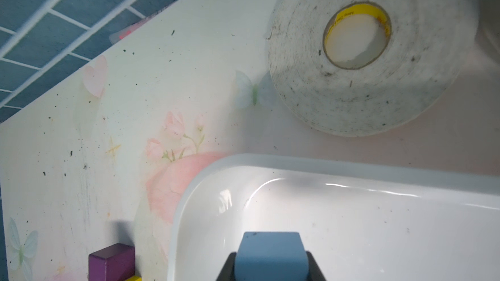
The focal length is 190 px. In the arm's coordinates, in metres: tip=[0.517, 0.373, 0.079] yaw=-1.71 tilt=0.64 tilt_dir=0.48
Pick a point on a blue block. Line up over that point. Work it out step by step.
Blue block: pixel (272, 267)
Where the gripper would land: (268, 259)
Offset right in the image ≈ 0.009 m
Offset up in the image ≈ 0.006 m, after correcting for the viewing angle (in raw pixels, the point is below the landing spot)
Image right, in the arm's axes = (cos(yaw), sin(yaw)) = (cos(-1.71), sin(-1.71)) = (-0.139, -0.990)
Image up, in the arm's axes = (-sin(yaw), cos(yaw)) = (0.990, -0.139)
Move = offset right × image right + offset up × image up = 0.009 × (-0.139, -0.990) + 0.006 × (0.990, -0.139) = (0.005, -0.010) m
Goal = tip + move = (0.517, 0.373) + (0.005, -0.010) = (0.522, 0.363) m
Length of the move = √(0.005² + (-0.010)²) = 0.011 m
Lined up before moving (within 0.02 m)? 0.011 < 0.02, so yes
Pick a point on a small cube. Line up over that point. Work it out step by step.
Small cube: pixel (113, 260)
Where the gripper would land: (268, 259)
Offset right in the image ≈ -0.188 m
Offset up in the image ≈ -0.053 m
Image right, in the arm's axes = (cos(yaw), sin(yaw)) = (cos(-1.71), sin(-1.71)) = (-0.139, -0.990)
Image up, in the arm's axes = (-sin(yaw), cos(yaw)) = (0.990, -0.139)
Move = offset right × image right + offset up × image up = -0.188 × (-0.139, -0.990) + (-0.053) × (0.990, -0.139) = (-0.026, 0.193) m
Goal = tip + move = (0.517, 0.373) + (-0.026, 0.193) = (0.491, 0.566) m
Length of the move = √((-0.026)² + 0.193²) = 0.195 m
Lined up before moving (within 0.02 m)? 0.195 ≥ 0.02, so no
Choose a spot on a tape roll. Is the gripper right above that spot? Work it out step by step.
Tape roll: pixel (350, 103)
Where the gripper would land: (268, 259)
Offset right in the image ≈ 0.038 m
Offset up in the image ≈ 0.082 m
Image right, in the arm's axes = (cos(yaw), sin(yaw)) = (cos(-1.71), sin(-1.71)) = (-0.139, -0.990)
Image up, in the arm's axes = (-sin(yaw), cos(yaw)) = (0.990, -0.139)
Move = offset right × image right + offset up × image up = 0.038 × (-0.139, -0.990) + 0.082 × (0.990, -0.139) = (0.076, -0.049) m
Goal = tip + move = (0.517, 0.373) + (0.076, -0.049) = (0.593, 0.324) m
Length of the move = √(0.076² + (-0.049)²) = 0.090 m
Lined up (within 0.02 m)? 0.090 ≥ 0.02, so no
